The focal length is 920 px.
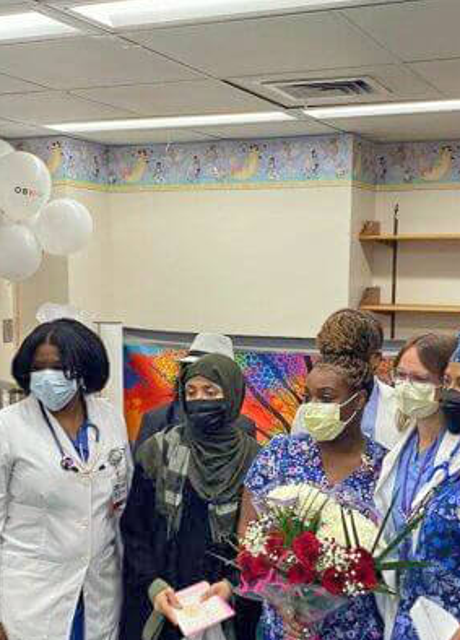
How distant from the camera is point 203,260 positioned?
17.4ft

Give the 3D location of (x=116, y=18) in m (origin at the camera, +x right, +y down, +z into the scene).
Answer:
(-0.33, -0.87, 2.80)

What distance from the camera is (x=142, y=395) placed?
3.90m

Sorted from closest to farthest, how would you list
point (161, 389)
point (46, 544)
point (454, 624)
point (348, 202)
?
point (454, 624) → point (46, 544) → point (161, 389) → point (348, 202)

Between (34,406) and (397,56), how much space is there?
1683mm

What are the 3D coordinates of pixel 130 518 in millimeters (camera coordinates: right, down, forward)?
(-255, 512, 2346)

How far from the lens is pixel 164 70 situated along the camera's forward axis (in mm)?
3404

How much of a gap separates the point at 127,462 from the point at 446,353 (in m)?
0.90

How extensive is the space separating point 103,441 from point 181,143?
10.5ft

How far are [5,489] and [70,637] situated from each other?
1.36 ft

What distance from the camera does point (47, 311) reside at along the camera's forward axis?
120 inches

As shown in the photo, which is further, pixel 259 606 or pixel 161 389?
pixel 161 389

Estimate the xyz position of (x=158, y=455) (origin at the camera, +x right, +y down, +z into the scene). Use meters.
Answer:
(-0.18, 0.34, 2.32)

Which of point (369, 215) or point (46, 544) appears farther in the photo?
point (369, 215)

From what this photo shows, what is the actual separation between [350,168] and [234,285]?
924 millimetres

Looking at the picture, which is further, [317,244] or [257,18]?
[317,244]

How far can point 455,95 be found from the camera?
3712 mm

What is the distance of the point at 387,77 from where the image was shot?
342 centimetres

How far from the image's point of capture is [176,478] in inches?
89.8

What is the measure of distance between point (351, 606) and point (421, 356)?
2.05ft

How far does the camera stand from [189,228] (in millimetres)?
5339

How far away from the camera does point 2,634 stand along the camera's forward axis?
230cm

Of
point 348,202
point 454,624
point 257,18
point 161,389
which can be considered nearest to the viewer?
point 454,624
